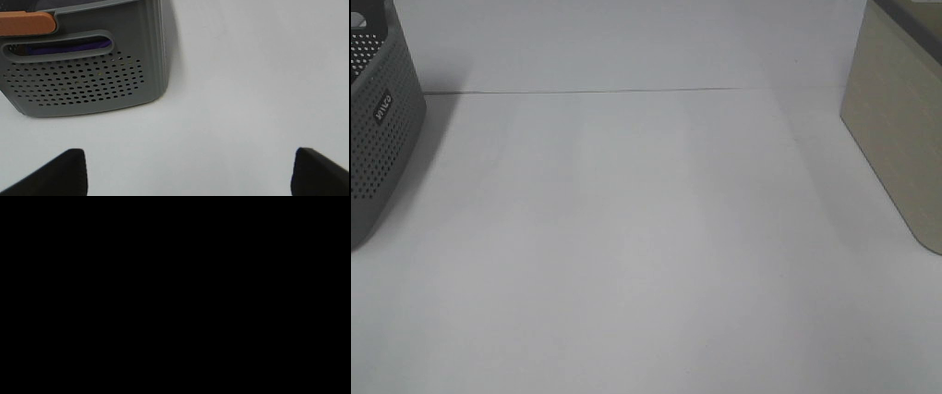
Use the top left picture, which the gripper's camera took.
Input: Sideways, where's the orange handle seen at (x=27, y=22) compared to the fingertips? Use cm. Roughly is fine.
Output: 15 to the left
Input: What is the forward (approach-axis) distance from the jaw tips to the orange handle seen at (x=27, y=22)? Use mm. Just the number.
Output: 189
